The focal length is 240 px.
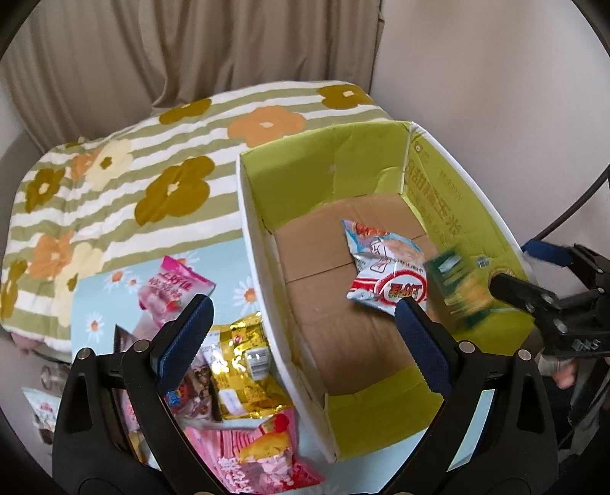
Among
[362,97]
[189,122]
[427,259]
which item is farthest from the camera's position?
[362,97]

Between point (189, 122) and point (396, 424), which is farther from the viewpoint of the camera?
point (189, 122)

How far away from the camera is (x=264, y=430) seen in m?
0.171

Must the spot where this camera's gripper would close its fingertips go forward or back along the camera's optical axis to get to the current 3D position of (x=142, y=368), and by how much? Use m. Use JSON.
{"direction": "back", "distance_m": 0.077}

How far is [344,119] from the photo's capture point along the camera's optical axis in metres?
0.823

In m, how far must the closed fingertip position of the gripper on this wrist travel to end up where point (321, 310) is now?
0.156

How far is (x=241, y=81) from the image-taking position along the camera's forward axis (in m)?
1.051

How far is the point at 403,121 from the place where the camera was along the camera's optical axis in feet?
0.962

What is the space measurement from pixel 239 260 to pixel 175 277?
0.096 meters

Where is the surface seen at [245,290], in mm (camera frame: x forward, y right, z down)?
(299, -80, 76)

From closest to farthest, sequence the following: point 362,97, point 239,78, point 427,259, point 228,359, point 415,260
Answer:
point 228,359 < point 415,260 < point 427,259 < point 362,97 < point 239,78

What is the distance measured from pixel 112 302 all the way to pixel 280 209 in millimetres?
317

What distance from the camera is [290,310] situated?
0.893 ft

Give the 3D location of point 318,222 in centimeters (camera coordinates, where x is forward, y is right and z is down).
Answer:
(34.1, 1.9, -1.5)

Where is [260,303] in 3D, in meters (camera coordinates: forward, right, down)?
(0.164, -0.033, 0.051)

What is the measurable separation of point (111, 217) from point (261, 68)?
102.6 cm

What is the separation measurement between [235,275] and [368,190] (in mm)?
242

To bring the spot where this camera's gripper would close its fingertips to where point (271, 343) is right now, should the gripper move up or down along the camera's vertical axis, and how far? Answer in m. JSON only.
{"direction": "down", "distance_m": 0.041}

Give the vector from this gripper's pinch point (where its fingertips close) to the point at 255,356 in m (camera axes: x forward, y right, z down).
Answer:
(0.090, -0.053, 0.096)

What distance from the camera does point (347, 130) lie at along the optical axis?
11.30 inches

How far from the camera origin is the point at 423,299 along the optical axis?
236mm

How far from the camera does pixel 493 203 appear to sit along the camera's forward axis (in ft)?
2.026

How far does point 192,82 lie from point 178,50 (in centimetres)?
20.7

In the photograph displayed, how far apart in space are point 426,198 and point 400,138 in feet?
0.318

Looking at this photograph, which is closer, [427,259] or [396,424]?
[396,424]

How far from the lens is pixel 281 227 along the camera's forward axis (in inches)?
13.17

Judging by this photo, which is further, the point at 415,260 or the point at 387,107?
the point at 387,107
